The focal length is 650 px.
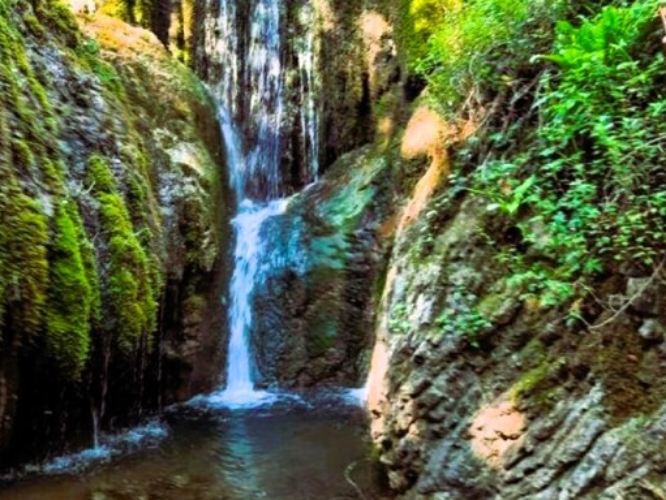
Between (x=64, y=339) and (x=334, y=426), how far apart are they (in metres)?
2.68

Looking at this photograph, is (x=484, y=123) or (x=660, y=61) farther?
(x=484, y=123)

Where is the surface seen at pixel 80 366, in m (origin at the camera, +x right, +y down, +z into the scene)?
(-2.00, 0.93, 5.16)

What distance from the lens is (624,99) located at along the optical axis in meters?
3.36

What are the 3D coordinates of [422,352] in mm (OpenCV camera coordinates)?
(571, 650, 4118)

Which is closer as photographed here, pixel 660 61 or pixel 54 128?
pixel 660 61

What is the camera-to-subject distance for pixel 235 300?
8301 millimetres

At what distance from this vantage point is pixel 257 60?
11501 millimetres

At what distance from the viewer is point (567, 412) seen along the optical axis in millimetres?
3260

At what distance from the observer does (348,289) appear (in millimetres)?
8072

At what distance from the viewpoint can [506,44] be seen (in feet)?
15.8

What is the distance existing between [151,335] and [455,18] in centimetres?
406

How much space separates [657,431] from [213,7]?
11.3m

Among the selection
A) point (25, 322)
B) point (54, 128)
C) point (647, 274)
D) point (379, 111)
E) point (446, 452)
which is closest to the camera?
point (647, 274)

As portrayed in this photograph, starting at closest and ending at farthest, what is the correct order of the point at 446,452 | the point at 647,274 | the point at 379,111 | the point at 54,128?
the point at 647,274 < the point at 446,452 < the point at 54,128 < the point at 379,111

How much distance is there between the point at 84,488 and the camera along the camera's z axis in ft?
15.3

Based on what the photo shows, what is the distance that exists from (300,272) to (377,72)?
10.7 ft

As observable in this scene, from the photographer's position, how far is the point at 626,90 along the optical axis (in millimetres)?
3426

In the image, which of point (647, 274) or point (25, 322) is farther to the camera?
point (25, 322)

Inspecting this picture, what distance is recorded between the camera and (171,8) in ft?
39.6

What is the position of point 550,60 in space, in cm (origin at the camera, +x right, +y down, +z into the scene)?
(134, -116, 404)

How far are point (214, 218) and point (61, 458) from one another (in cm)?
356

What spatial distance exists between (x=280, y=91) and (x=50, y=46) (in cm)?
519
